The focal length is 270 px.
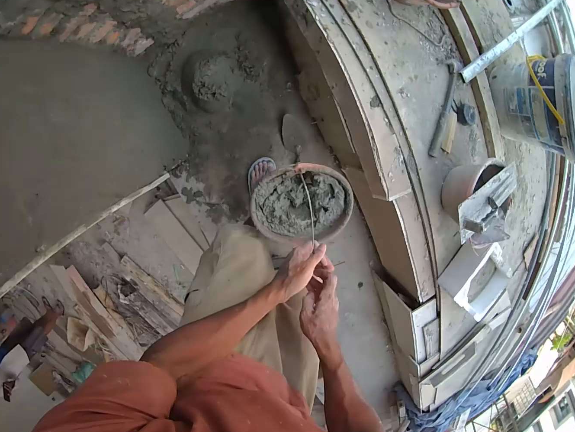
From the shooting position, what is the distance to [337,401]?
1.285ft

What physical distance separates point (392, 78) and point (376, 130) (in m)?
0.151

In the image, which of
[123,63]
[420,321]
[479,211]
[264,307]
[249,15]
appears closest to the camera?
[264,307]

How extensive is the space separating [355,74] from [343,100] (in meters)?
0.088

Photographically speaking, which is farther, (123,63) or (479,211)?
(123,63)

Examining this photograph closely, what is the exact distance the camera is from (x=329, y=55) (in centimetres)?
60.1

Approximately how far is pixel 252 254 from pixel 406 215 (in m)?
0.474

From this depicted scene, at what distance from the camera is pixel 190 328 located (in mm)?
368

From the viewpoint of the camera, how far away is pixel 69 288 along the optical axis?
1305 mm

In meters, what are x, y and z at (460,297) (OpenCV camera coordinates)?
(0.588, 0.266, 0.720)

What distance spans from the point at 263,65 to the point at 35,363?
158.40 inches

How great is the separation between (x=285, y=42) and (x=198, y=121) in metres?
0.474

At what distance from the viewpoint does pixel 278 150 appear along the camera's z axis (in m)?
1.029

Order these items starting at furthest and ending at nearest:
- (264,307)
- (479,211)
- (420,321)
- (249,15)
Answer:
1. (420,321)
2. (249,15)
3. (479,211)
4. (264,307)

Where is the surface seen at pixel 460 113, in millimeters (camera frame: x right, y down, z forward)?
(518, -284, 617)

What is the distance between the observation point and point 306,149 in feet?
3.384

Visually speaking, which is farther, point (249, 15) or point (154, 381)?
point (249, 15)

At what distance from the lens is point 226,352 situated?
1.310 ft

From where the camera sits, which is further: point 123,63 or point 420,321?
point 420,321

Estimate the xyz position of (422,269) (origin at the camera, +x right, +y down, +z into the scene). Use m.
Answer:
(0.477, 0.184, 0.834)

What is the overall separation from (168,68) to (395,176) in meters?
0.917

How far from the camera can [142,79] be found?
78.9 cm

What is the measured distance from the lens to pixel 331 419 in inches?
15.14
